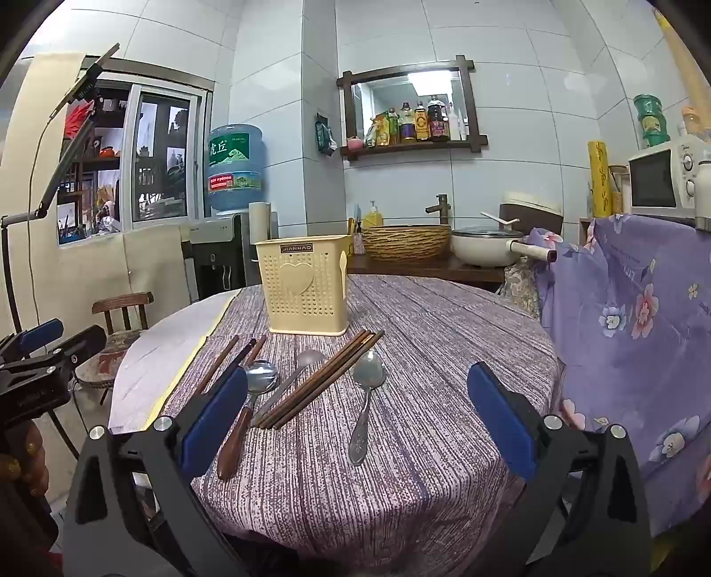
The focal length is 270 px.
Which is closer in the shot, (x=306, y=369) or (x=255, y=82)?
(x=306, y=369)

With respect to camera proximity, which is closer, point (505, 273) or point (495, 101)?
point (505, 273)

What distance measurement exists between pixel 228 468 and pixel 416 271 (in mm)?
859

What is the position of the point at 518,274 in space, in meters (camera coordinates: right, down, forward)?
(0.551, -0.044, 0.811)

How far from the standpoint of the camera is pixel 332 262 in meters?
0.398

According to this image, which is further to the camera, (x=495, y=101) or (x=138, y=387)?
(x=495, y=101)

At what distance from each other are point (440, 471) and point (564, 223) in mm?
1390

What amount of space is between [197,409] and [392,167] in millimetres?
1443

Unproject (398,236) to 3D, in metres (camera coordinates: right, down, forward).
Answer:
(0.156, -0.184, 0.976)

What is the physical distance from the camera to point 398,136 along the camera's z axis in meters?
1.207

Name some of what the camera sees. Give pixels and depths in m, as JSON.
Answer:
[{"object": "cream perforated utensil holder", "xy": [307, 284], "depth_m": 0.414}, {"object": "wooden-handled spoon", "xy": [260, 377], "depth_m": 0.281}, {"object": "all-metal spoon", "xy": [367, 377], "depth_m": 0.291}, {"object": "purple striped cloth", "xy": [422, 333], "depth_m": 0.416}]

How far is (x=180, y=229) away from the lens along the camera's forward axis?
1045 mm

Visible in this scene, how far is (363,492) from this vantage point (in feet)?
0.494

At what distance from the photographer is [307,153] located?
1106 millimetres

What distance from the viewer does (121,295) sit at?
77.7 cm

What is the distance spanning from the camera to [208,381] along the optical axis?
0.294 meters

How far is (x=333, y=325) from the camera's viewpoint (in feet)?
1.402

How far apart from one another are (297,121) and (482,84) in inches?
38.07
